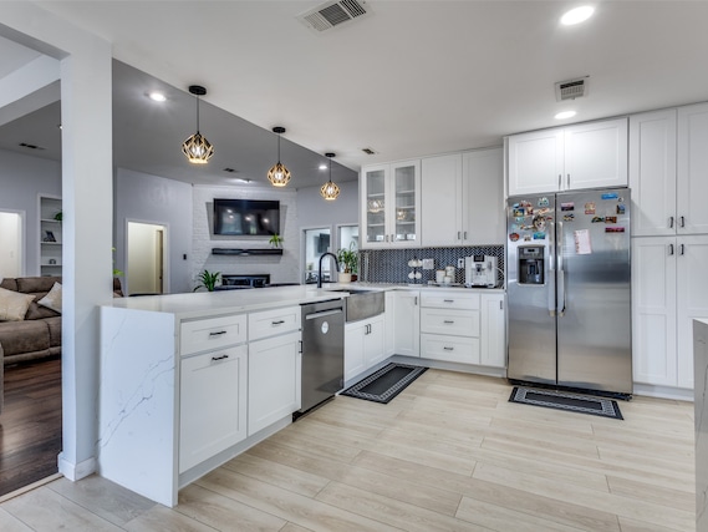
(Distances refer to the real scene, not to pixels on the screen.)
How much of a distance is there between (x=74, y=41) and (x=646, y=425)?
4420mm

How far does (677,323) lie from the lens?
3.27 metres

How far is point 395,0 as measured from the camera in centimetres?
192

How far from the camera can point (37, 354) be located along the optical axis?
412 centimetres

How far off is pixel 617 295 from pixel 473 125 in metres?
1.97

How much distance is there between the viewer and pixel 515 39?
2.27m

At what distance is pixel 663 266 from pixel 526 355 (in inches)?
52.9

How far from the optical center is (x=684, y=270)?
324 cm

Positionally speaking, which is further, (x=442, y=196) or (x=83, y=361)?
(x=442, y=196)

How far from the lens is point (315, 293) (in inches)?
129

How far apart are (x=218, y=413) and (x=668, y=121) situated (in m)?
4.14

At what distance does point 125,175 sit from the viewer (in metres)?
6.47

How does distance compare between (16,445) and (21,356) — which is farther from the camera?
(21,356)

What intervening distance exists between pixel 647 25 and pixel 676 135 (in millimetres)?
1552

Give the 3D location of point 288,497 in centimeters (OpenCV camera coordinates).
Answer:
(-33, 114, 184)

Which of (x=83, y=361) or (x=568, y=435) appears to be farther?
(x=568, y=435)

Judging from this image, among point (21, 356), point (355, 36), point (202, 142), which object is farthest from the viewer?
point (21, 356)

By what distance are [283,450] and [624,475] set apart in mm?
1917

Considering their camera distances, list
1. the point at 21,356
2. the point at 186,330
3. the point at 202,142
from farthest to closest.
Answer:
the point at 21,356
the point at 202,142
the point at 186,330

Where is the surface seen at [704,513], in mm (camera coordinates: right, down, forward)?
(1200, 850, 1343)

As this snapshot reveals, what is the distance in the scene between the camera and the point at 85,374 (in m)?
2.01

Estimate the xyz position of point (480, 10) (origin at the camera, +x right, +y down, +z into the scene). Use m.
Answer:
(0.66, -1.34, 2.01)

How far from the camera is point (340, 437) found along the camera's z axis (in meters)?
2.49
